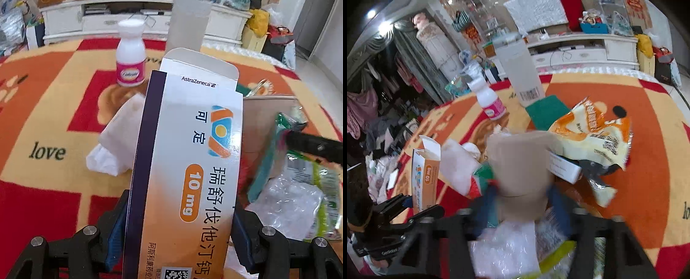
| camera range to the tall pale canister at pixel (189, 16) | 25.3 cm |
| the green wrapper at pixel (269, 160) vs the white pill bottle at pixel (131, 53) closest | the green wrapper |
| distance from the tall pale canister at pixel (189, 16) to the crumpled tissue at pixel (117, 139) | 23.0 cm |
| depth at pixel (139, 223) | 8.6 cm |
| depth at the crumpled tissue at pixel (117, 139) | 15.3 cm |
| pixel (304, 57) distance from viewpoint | 254.8 cm |
